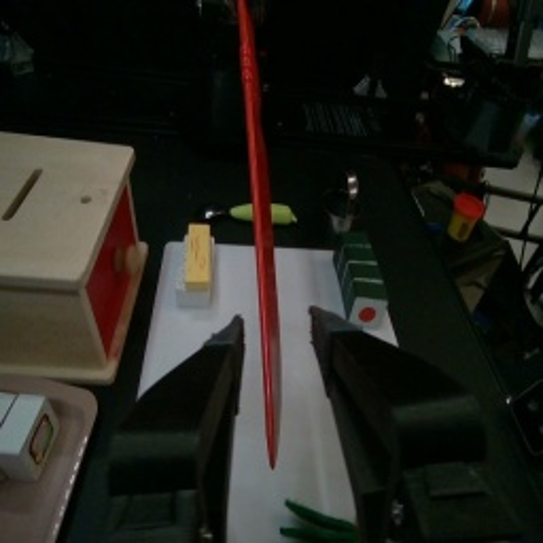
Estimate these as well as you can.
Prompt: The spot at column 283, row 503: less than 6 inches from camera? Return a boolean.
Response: False

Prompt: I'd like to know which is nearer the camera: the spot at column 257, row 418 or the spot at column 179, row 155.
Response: The spot at column 257, row 418

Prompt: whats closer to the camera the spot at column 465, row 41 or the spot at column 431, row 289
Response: The spot at column 431, row 289

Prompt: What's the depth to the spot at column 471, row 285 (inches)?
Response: ~33.5 inches

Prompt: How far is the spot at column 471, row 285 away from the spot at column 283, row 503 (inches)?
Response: ~30.9 inches

